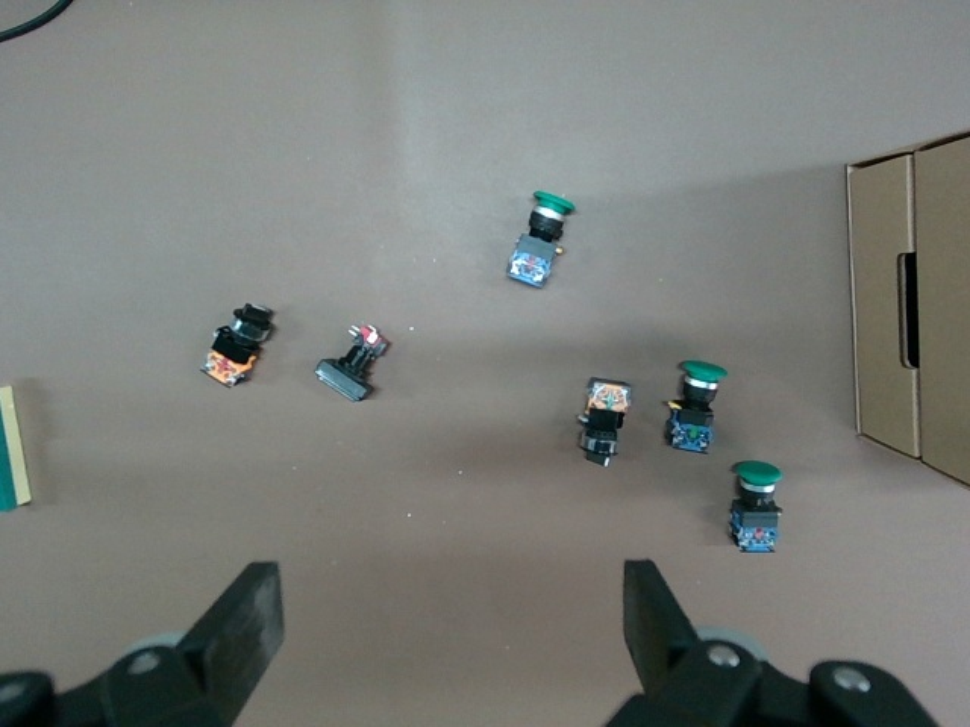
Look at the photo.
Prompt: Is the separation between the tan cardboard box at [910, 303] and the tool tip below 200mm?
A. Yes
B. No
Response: B

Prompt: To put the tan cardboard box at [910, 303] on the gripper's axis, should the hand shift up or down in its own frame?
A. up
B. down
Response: A

